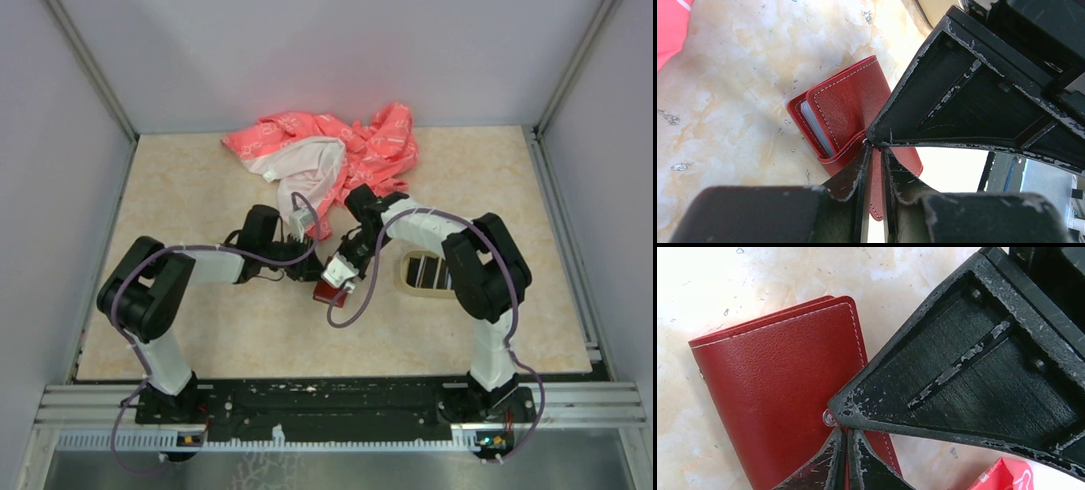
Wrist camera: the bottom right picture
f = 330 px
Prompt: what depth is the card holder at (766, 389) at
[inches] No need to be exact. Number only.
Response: 6

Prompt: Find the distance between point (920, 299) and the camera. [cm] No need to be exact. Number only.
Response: 20

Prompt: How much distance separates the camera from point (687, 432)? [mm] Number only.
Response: 146

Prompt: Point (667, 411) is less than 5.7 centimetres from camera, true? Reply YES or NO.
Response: NO

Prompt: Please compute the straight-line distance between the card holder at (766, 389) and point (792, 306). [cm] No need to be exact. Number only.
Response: 5

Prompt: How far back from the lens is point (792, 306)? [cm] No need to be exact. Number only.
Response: 16

